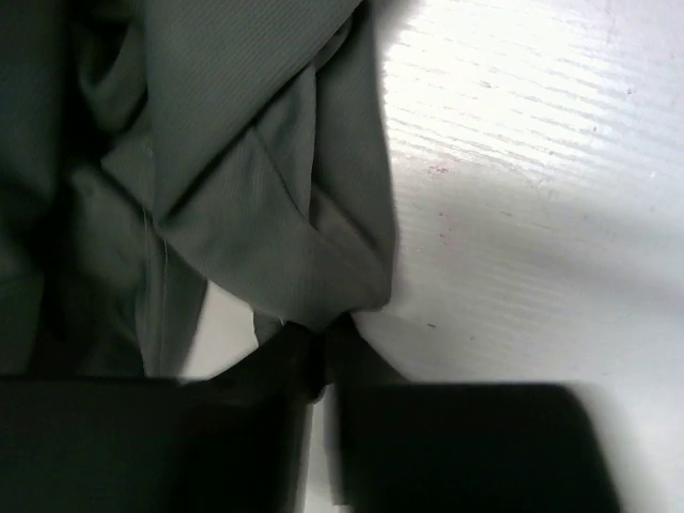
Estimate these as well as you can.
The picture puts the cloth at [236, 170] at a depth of 11.9 cm.
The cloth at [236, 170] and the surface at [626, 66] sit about 11.3 cm from each other.
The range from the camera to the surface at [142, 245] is 14.7 cm.
